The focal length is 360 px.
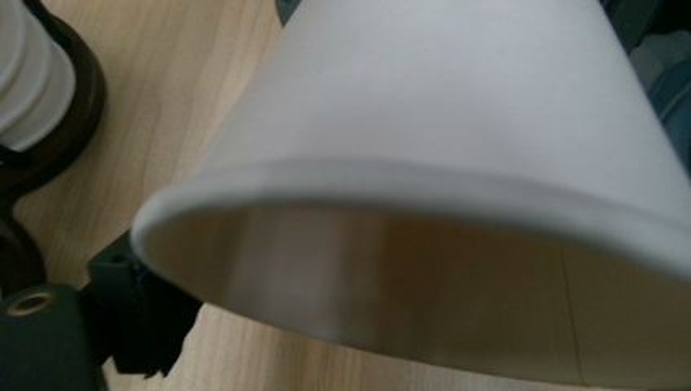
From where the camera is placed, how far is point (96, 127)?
0.577 feet

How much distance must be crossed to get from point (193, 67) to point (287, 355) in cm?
15.7

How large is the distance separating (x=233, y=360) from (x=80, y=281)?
0.251 ft

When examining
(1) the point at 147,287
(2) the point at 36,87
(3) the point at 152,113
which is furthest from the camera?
(3) the point at 152,113

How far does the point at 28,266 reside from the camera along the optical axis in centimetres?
14.8

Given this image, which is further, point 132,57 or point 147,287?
point 132,57

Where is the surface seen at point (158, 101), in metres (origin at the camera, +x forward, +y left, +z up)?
(0.185, 0.098, 0.049)

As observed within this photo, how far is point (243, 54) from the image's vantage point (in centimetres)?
19.9

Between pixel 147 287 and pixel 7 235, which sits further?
pixel 7 235

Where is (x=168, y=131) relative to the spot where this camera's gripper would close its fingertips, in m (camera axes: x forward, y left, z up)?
(0.069, 0.101, 0.035)

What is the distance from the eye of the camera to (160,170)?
0.174 metres

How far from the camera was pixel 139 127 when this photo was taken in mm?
180

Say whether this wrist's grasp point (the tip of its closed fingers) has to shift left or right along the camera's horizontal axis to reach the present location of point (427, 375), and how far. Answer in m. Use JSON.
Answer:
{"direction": "right", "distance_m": 0.027}

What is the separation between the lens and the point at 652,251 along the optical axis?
0.097ft

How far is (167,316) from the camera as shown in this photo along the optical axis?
0.214ft

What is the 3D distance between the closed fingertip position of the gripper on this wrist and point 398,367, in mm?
90

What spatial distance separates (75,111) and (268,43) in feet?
0.339

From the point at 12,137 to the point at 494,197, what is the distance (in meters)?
0.196

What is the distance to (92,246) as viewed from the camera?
0.160 meters

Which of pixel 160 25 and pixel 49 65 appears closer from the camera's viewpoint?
pixel 49 65

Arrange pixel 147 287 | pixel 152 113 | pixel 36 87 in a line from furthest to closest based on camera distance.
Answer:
pixel 152 113, pixel 36 87, pixel 147 287

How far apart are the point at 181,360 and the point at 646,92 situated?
306mm

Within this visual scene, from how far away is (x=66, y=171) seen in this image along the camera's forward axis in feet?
0.554

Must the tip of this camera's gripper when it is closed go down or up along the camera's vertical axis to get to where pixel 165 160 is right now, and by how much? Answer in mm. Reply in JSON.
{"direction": "up", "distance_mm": 20}

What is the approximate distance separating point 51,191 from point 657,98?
0.345 meters

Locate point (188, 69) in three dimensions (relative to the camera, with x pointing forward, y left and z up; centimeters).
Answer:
(19.3, 8.6, 6.9)

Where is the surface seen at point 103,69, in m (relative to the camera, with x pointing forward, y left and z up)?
(0.188, 0.129, 0.068)
